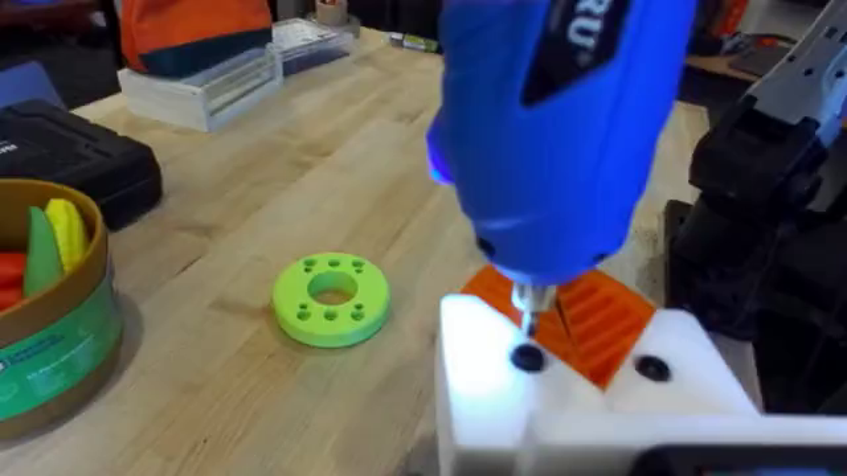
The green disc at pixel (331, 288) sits 38.9 centimeters from the camera.
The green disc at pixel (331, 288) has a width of 8.6 centimeters.
